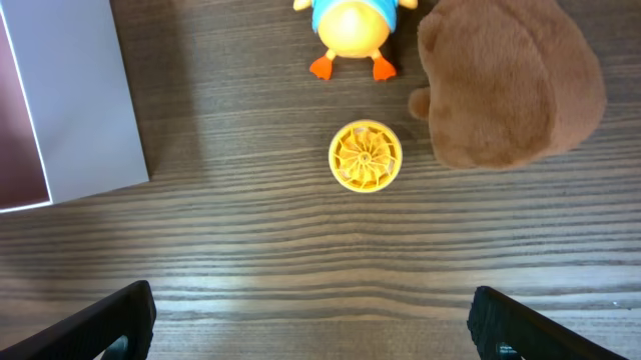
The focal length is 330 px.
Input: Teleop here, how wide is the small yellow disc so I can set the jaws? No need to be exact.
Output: roughly 0.05 m
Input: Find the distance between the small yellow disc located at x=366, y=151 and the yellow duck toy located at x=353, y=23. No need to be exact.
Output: roughly 0.08 m
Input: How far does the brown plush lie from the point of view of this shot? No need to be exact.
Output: roughly 0.16 m
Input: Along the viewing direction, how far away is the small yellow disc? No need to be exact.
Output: roughly 0.23 m
